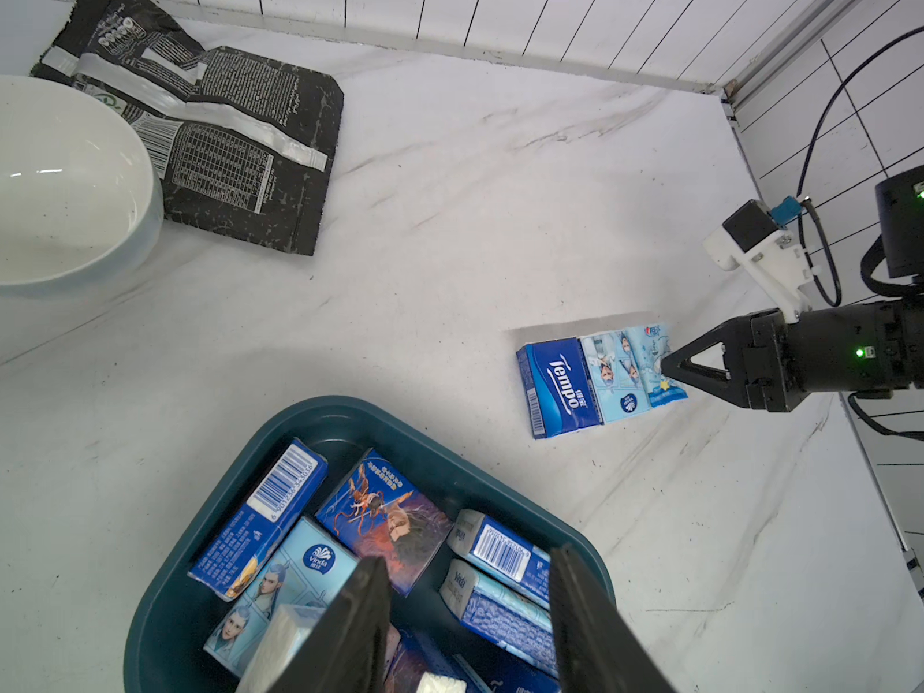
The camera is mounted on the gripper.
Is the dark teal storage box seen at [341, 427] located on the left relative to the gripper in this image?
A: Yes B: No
A: Yes
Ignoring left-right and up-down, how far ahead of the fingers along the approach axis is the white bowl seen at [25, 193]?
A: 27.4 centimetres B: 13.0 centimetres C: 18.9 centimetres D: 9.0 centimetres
C: 18.9 centimetres
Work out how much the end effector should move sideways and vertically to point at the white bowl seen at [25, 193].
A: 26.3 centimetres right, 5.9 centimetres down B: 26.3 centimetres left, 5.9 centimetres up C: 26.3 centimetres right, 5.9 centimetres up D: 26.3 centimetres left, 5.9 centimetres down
B: 26.3 centimetres left, 5.9 centimetres up
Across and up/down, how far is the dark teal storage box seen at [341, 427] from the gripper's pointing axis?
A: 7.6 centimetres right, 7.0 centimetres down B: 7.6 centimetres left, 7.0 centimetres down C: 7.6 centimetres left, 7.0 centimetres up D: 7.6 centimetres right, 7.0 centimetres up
B: 7.6 centimetres left, 7.0 centimetres down
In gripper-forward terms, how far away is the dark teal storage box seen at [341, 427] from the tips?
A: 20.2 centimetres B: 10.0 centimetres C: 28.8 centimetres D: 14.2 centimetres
D: 14.2 centimetres
